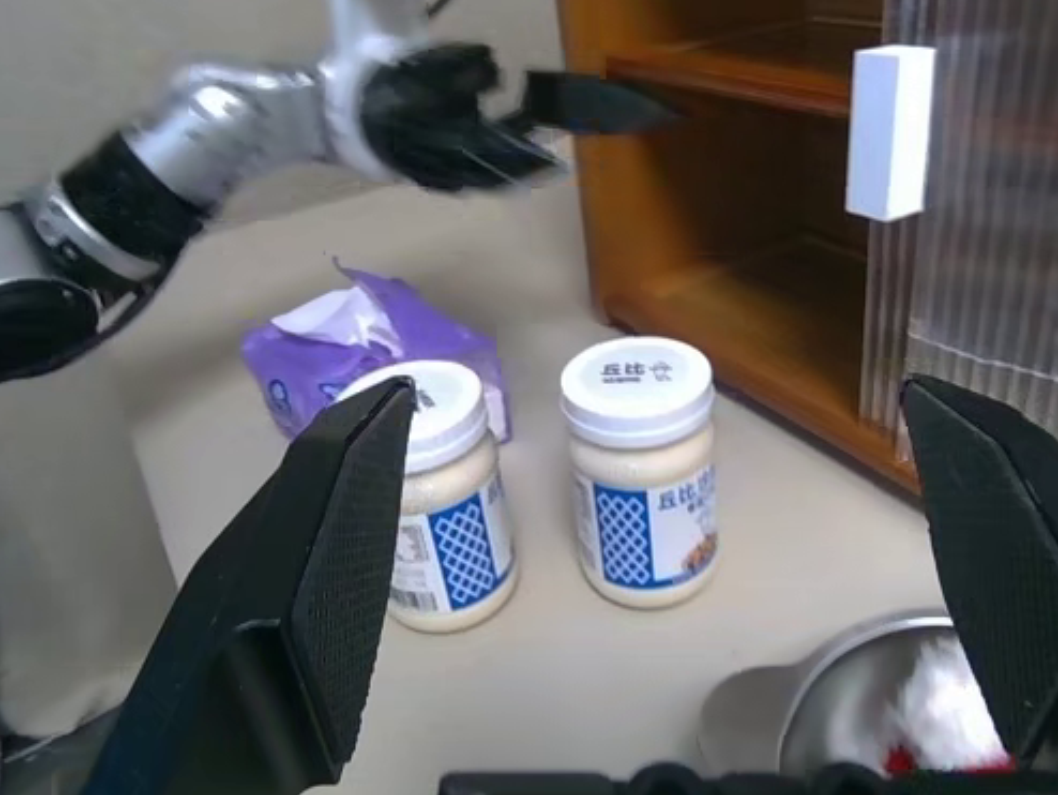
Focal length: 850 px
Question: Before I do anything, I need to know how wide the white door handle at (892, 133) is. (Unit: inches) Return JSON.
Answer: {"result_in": 1.1}

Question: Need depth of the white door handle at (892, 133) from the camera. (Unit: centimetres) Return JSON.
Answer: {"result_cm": 27.8}

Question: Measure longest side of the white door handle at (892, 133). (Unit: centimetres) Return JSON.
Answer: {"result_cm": 5.7}

